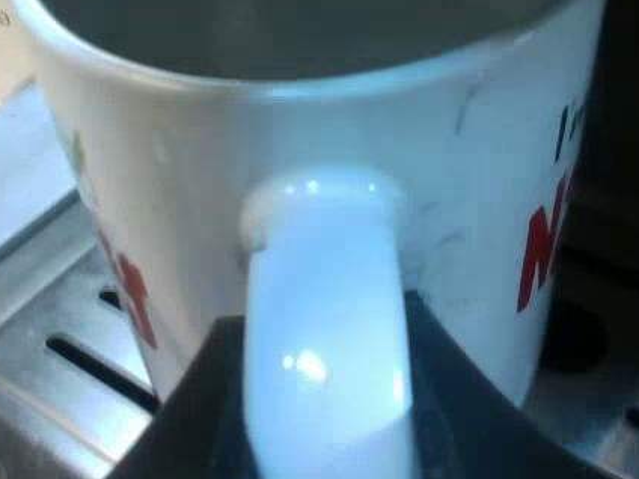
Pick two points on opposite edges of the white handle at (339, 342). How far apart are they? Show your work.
Physical size ≈ 1.7 cm
Edge pixels: (245, 344), (408, 341)
Apparent size = √((408 - 245)² + (344 - 341)²) = 163 px
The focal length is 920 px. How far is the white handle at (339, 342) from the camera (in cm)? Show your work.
Distance from the camera = focal length × physical size / apparent size = 920 × 1.7 / 163 = 9.6 cm
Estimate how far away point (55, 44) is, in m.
0.116
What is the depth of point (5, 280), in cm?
22.0
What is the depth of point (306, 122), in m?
0.103
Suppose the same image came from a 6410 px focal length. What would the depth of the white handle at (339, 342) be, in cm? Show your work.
Distance from the camera = focal length × physical size / apparent size = 6410 × 1.7 / 163 = 66.9 cm
